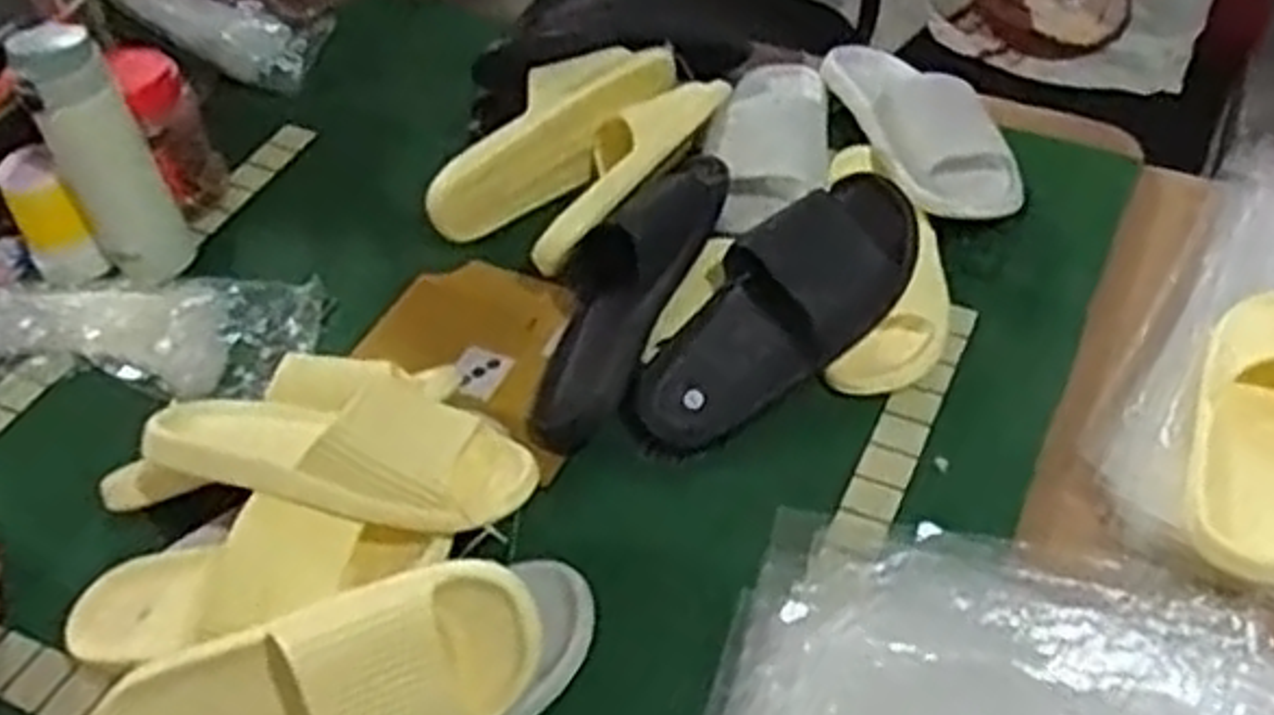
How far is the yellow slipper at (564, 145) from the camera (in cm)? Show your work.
Edge pixels: (637, 51), (453, 243)
True span across the view: about 22.6 cm
Span in pixels = sqrt((637 - 453)^2 + (243 - 51)^2) = 266 px
Focal length: about 1220 px
Distance = focal length * true span / span in pixels = 1220 * 22.6 / 266 = 103.7 cm
